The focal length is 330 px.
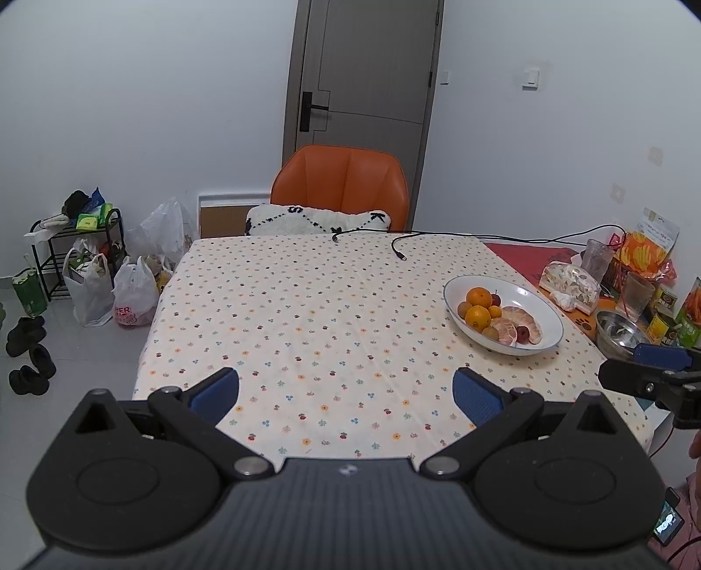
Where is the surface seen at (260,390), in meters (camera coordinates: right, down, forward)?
(-0.096, 0.105, 0.335)

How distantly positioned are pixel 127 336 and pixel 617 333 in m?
1.909

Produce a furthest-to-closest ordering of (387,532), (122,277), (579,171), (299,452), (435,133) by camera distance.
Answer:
(435,133)
(122,277)
(579,171)
(299,452)
(387,532)

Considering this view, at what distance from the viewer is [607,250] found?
58.4 centimetres

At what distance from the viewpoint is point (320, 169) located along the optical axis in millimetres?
1103

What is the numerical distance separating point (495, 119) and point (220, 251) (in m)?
1.366

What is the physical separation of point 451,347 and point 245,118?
1682 millimetres

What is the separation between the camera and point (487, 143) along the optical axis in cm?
135.5

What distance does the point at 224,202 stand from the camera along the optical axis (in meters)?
1.703

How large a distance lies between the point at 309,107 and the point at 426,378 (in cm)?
170.4

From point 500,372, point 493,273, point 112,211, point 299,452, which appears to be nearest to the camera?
point 299,452

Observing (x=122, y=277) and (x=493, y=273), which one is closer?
(x=493, y=273)

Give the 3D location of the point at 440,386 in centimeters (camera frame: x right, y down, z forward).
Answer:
(10.9, 11.0, 36.7)

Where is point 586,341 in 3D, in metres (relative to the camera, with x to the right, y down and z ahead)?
(0.422, 0.085, 0.463)

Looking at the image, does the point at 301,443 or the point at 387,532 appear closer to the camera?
the point at 387,532

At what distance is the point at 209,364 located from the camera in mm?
356

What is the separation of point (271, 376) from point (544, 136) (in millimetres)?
1309

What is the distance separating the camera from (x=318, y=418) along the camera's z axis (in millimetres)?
314

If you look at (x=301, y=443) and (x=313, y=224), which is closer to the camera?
(x=301, y=443)

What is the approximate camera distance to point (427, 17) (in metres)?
1.436

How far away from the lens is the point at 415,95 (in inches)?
67.30

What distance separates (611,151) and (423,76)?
4.343 feet

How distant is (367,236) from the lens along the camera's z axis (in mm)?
762
